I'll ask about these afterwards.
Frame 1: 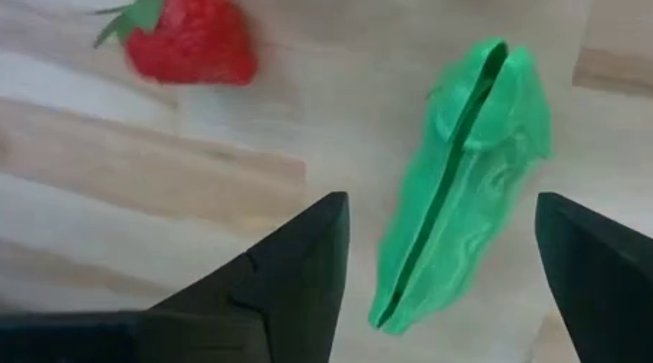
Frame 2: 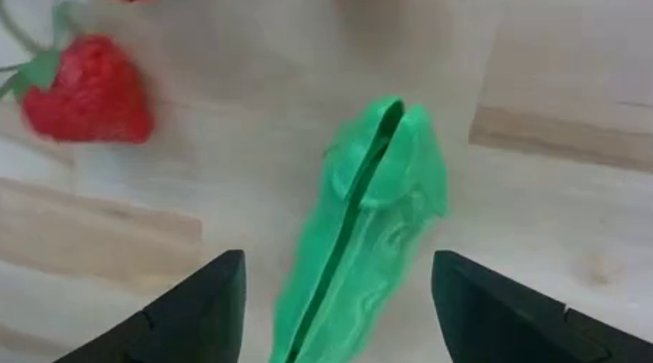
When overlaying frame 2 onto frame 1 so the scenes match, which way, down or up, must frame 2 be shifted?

up

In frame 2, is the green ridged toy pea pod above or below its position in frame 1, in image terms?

below

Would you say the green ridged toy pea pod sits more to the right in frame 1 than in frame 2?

yes

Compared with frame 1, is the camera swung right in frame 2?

yes

